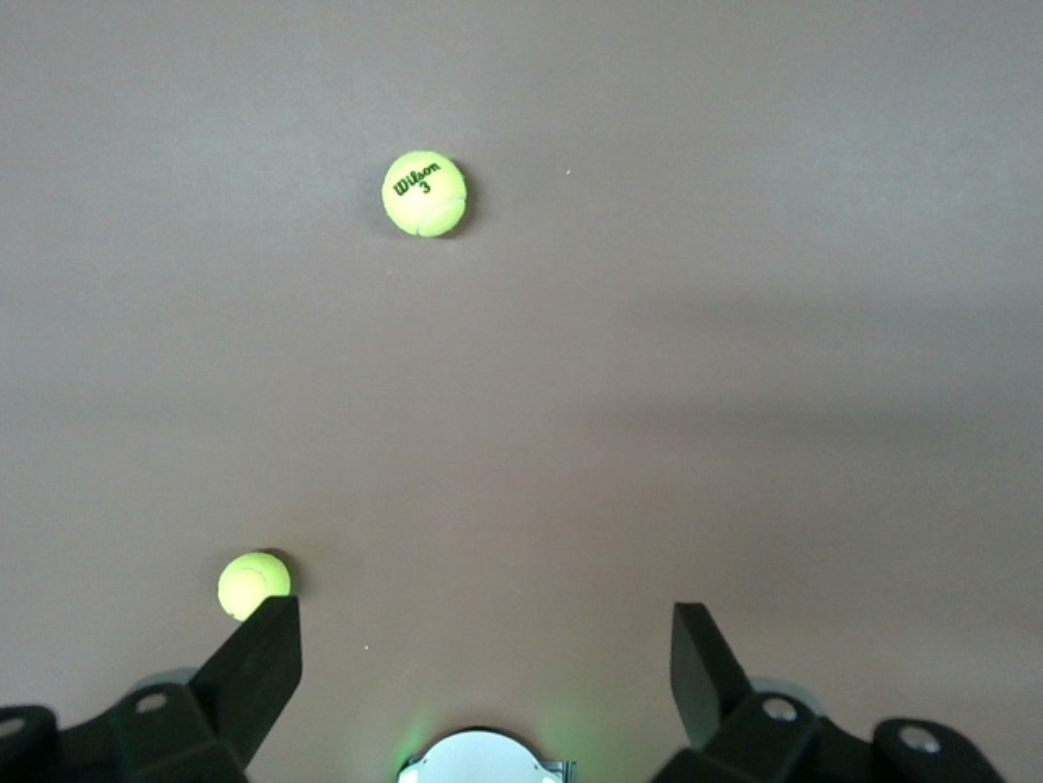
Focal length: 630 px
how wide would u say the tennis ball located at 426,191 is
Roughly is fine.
Approx. 7 cm.

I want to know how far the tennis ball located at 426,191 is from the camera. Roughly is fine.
Approx. 50 cm.

